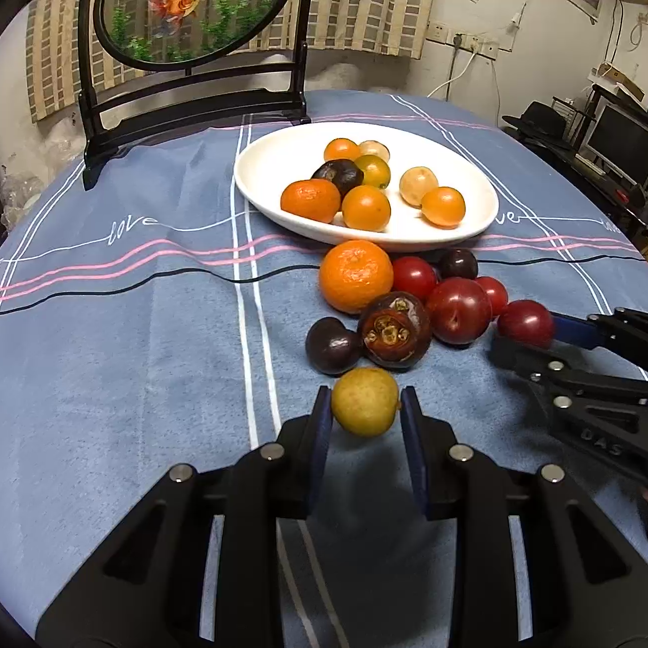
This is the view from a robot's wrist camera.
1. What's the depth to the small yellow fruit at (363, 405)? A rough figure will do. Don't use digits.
Ten centimetres
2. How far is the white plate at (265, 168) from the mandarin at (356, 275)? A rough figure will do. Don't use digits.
Nineteen centimetres
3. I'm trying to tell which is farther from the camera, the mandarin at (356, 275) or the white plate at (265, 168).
The white plate
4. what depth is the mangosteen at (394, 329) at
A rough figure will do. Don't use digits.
Sixteen centimetres
